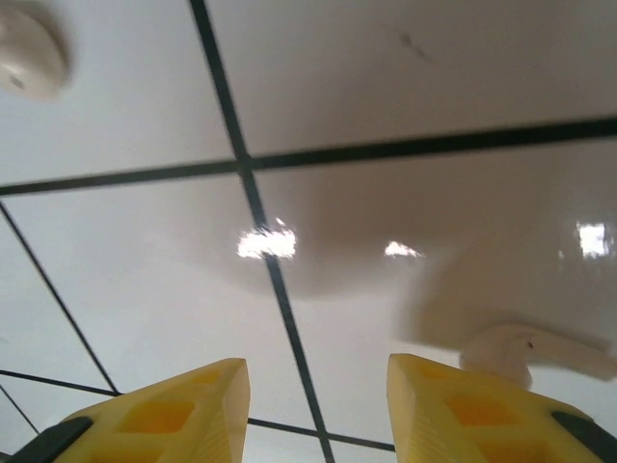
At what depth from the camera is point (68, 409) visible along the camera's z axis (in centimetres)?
20.0

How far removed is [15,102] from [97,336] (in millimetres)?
91

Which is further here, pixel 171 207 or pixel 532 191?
pixel 171 207

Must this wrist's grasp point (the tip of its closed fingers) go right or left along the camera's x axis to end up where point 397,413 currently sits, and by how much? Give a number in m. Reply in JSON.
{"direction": "right", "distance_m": 0.018}

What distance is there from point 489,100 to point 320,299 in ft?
0.202

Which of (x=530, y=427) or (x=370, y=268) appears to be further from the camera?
(x=370, y=268)

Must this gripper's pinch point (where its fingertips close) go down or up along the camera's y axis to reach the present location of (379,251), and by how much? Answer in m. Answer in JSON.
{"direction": "up", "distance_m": 0.031}

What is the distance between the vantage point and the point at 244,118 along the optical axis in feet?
0.275

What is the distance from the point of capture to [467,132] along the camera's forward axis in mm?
70

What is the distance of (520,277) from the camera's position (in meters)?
0.081

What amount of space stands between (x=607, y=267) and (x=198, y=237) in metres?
0.096

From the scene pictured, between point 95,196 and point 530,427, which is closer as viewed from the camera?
point 530,427

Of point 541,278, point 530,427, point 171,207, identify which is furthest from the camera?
point 171,207

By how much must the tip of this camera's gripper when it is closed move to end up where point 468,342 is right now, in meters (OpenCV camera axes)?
(0.038, -0.008, 0.001)

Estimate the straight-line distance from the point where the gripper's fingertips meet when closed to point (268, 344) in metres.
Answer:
0.030

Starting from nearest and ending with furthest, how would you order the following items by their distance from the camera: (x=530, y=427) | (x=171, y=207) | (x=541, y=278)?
(x=530, y=427)
(x=541, y=278)
(x=171, y=207)

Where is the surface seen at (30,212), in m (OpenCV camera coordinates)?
(-0.094, -0.008, 0.127)

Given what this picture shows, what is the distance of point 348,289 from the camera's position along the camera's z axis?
9.8 cm

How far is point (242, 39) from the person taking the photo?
75 millimetres

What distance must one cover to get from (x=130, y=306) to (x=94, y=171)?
0.051 metres

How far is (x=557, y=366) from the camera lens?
8.8cm

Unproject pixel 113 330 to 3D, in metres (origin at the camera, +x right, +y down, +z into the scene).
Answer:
(-0.075, 0.037, 0.146)

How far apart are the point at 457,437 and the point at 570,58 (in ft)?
0.202

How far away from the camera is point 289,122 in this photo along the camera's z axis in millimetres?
81

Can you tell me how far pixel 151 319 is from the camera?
0.134m

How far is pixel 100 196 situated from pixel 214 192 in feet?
0.131

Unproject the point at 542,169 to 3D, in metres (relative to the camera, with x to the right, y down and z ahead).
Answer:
(0.043, -0.012, 0.069)
